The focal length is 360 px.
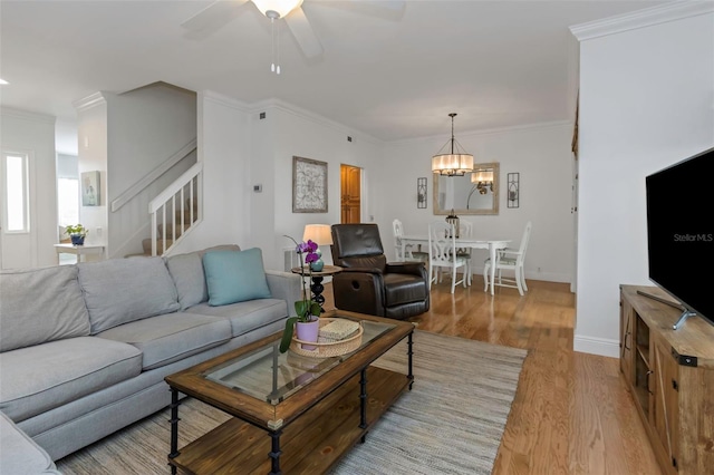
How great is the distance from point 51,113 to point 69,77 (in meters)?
2.00

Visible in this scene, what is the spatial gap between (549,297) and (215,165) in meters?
4.67

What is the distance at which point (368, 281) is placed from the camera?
3.43m

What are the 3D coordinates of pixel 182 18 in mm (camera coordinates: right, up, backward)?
(-1334, 1675, -2771)

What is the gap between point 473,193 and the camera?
6527 millimetres

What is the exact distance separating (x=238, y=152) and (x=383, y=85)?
2138 mm

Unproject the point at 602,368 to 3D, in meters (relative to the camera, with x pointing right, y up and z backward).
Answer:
(1.76, -0.94, -2.60)

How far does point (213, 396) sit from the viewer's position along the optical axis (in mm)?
1348

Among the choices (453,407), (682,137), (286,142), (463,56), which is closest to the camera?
(453,407)

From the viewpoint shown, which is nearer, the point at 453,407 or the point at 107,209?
the point at 453,407

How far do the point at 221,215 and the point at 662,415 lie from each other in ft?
14.9

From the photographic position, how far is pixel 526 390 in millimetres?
2291

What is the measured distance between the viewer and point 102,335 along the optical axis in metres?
2.03

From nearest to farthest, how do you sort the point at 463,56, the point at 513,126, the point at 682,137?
the point at 682,137 → the point at 463,56 → the point at 513,126

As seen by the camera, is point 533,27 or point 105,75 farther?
point 105,75

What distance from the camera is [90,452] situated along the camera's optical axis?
1681 mm

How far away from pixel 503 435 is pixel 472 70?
11.1ft

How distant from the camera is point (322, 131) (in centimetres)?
569

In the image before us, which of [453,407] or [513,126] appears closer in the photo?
[453,407]

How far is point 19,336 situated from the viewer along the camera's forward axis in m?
1.77

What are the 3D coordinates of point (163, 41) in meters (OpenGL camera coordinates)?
(-1.68, 1.70, -3.14)

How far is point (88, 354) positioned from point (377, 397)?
1.44 m

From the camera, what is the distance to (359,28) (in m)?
2.90
